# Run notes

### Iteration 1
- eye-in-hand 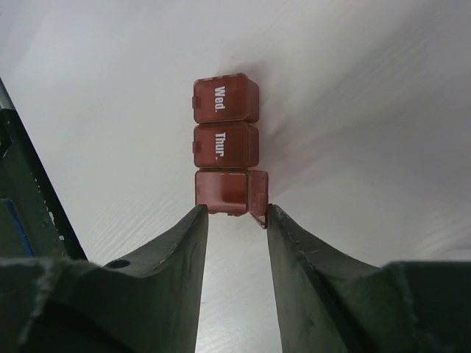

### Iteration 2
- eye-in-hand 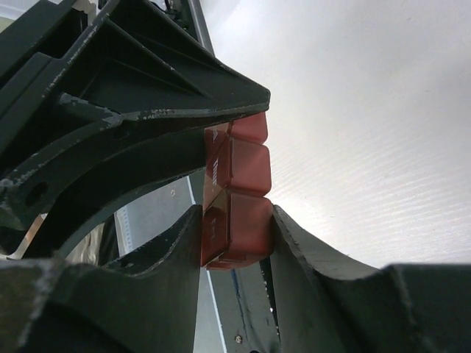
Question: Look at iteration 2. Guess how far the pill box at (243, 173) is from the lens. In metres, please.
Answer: The camera is 0.131m from the pill box at (243, 173).

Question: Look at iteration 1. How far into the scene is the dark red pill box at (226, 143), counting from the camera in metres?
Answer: Its depth is about 0.175m.

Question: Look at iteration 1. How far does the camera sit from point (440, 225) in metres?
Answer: Roughly 0.146m from the viewpoint.

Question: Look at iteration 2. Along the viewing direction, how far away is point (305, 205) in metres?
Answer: Point (305, 205) sits about 0.311m away.

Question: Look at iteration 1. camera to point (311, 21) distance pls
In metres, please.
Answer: Its depth is about 0.170m.

